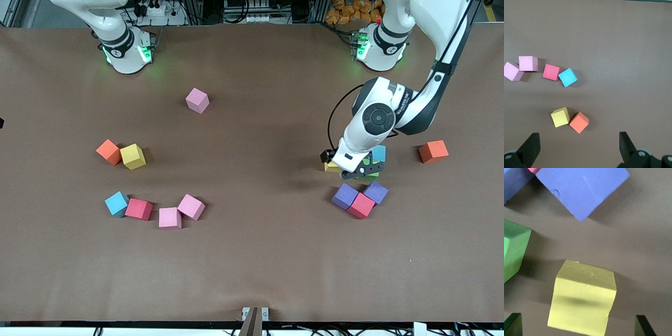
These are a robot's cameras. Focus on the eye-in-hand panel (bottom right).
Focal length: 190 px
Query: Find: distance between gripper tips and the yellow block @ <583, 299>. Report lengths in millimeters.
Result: 35
